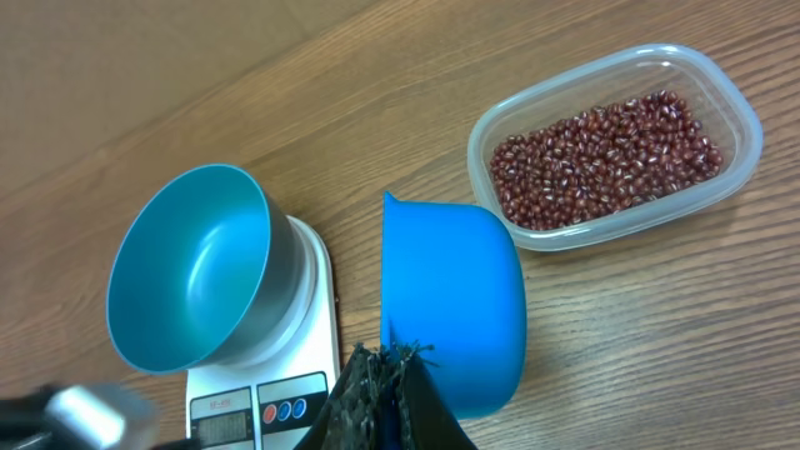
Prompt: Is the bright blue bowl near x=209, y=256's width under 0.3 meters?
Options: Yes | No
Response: Yes

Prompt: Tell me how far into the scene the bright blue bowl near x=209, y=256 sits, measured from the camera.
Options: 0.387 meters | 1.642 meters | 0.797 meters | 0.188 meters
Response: 0.387 meters

